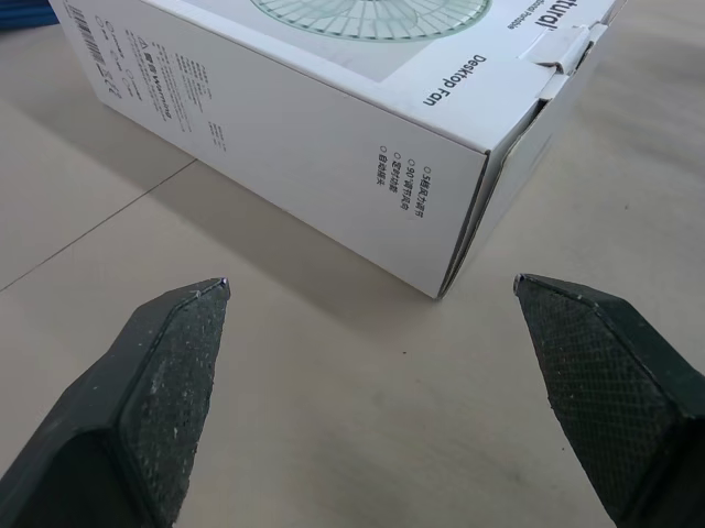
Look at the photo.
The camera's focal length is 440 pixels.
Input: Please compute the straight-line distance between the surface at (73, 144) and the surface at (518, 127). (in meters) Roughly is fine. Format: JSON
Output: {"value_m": 0.24}
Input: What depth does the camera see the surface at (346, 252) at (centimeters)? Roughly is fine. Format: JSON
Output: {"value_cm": 20}
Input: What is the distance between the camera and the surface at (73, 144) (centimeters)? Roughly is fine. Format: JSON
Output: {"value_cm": 24}
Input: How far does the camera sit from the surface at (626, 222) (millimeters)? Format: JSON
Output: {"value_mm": 219}
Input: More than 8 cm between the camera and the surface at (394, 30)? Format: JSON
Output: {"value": true}
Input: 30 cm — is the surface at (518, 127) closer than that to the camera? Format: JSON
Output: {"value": true}
